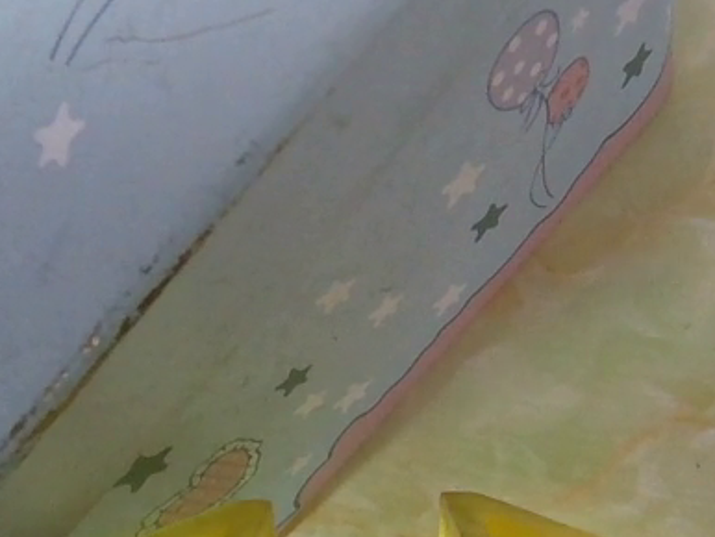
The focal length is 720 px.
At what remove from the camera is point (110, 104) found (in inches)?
2.48

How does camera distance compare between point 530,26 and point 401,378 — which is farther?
point 401,378

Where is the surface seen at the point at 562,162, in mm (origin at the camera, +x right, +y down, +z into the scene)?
(29, -15, 103)

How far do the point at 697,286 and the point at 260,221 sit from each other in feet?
0.25

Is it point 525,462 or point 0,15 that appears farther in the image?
point 525,462

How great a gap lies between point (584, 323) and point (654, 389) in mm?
14

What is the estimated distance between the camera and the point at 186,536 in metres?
0.08

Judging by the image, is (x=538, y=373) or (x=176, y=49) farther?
(x=538, y=373)

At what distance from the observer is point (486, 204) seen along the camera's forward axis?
94 mm

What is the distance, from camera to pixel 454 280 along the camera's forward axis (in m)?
0.10

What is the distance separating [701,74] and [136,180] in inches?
3.85

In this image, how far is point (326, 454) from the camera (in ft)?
0.37

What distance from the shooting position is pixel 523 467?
11.3 cm

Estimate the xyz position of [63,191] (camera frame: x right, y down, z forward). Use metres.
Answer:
(-0.026, -0.007, 0.063)

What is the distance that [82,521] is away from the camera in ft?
0.24

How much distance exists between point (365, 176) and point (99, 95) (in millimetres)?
26

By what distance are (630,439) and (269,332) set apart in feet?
0.20

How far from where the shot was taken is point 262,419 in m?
0.09

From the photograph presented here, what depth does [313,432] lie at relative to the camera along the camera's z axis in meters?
0.10

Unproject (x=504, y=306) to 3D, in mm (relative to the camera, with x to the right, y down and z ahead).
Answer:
(24, 6, 121)
